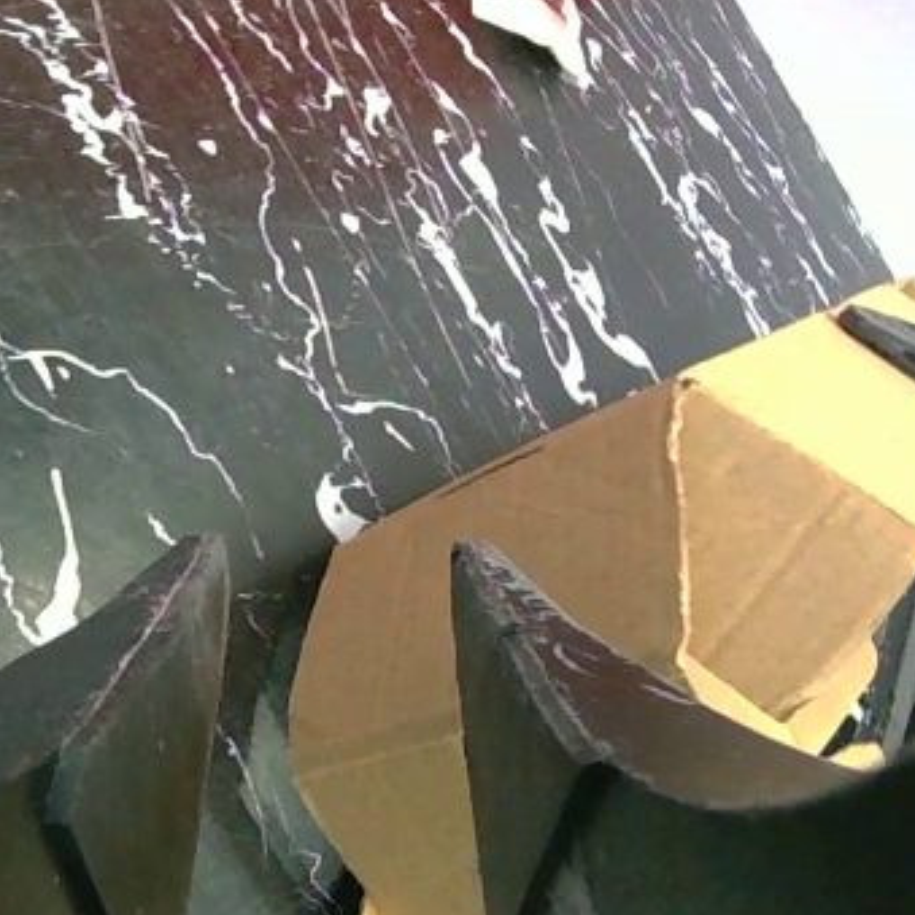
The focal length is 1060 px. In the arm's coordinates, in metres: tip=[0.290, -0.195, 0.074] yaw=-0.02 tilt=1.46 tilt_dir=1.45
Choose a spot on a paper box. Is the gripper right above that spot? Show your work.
Paper box: pixel (735, 516)
Spot straight below the gripper: (92, 680)
Error right in the image ≈ 0.058 m
Error up in the image ≈ 0.016 m
Image right, in the arm's axes = (cos(yaw), sin(yaw)) = (cos(-0.02), sin(-0.02)) = (1.000, -0.020)
Image up, in the arm's axes = (-sin(yaw), cos(yaw)) = (0.020, 1.000)
Move = error right × image right + error up × image up = 0.058 × (1.000, -0.020) + 0.016 × (0.020, 1.000) = (0.058, 0.015) m
Goal = tip + move = (0.290, -0.195) + (0.058, 0.015) = (0.348, -0.180) m
Length of the move = √(0.058² + 0.015²) = 0.060 m
Lined up (within 0.02 m)? 0.060 ≥ 0.02, so no
